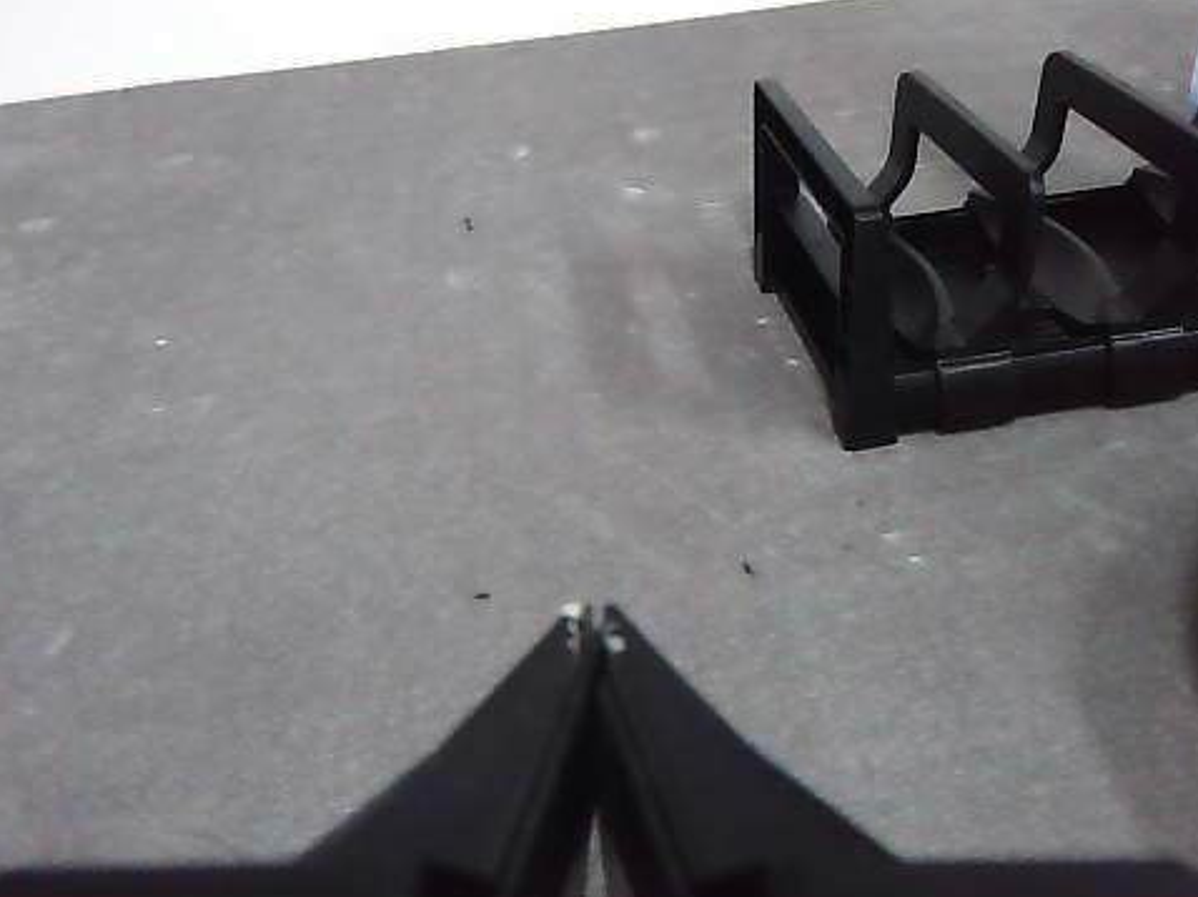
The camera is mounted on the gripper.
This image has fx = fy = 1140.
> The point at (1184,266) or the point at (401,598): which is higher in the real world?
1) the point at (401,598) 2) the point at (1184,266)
2
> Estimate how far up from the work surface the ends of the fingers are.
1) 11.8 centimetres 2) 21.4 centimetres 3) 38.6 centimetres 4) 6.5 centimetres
1
